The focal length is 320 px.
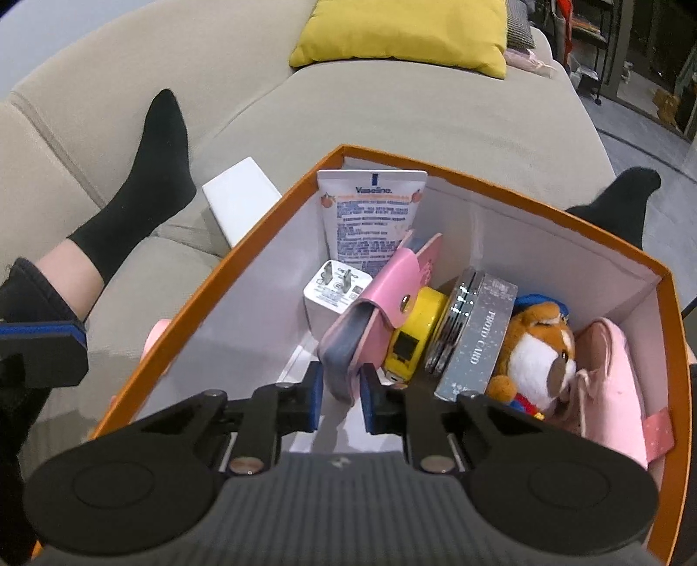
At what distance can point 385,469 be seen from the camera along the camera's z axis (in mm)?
56

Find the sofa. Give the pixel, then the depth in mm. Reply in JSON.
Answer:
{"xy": [392, 113], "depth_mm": 390}

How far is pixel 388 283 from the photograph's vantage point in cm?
14.6

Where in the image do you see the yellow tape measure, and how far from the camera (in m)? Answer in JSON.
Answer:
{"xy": [418, 327], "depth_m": 0.180}

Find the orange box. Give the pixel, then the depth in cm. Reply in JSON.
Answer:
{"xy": [436, 170], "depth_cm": 16.4}

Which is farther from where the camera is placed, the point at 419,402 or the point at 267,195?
the point at 267,195

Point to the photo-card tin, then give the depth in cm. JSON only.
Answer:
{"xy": [475, 331], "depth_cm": 16.3}

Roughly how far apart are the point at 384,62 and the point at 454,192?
0.52 meters

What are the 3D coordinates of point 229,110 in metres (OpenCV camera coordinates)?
(-0.204, -0.330, 0.494)

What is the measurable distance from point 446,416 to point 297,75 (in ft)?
2.23

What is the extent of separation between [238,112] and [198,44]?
0.527 ft

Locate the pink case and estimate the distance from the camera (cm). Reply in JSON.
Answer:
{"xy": [370, 301], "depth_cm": 14.1}

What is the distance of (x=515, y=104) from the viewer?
1.314ft

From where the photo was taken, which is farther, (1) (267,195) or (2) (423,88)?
(2) (423,88)

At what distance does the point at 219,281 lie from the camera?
144 millimetres

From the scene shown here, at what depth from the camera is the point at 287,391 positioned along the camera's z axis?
93 mm

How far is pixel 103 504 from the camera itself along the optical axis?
0.04 meters

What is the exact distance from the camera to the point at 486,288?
17.8cm

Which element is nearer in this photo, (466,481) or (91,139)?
(466,481)

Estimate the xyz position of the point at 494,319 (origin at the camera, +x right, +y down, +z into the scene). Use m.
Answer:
(0.083, 0.014, 0.166)

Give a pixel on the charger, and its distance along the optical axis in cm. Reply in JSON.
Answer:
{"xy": [333, 290], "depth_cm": 19.3}

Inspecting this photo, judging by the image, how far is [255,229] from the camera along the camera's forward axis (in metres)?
0.15

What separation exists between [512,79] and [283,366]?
0.65 meters
